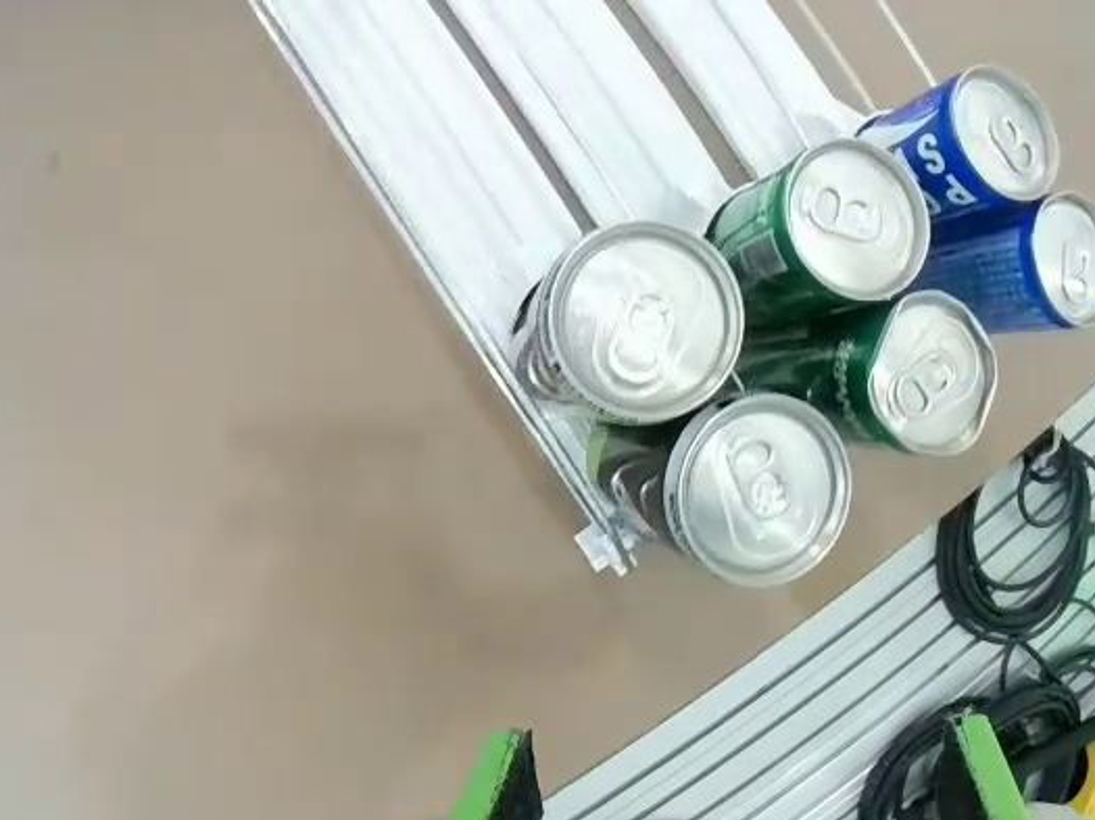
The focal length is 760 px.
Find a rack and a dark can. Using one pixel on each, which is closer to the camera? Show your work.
Rack: pixel (403, 78), depth ≈ 29.4 cm
Dark can: pixel (904, 374), depth ≈ 21.8 cm
Comparison: 21.8 < 29.4
Closer to the camera: dark can
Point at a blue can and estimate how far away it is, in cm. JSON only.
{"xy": [1048, 272], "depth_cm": 22.7}
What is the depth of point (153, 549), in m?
0.308
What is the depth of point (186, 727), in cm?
32.2
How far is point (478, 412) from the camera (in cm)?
33.3
